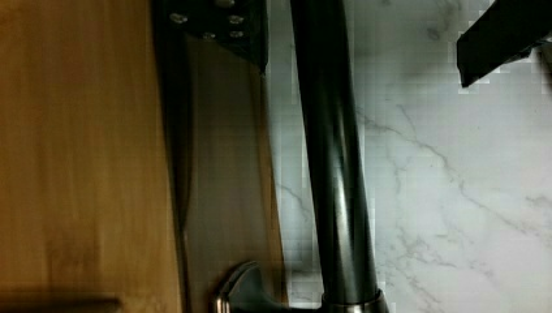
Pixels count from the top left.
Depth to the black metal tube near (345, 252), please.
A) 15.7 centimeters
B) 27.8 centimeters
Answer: A
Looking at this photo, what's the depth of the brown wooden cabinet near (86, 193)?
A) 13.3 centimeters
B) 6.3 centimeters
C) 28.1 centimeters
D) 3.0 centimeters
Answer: A
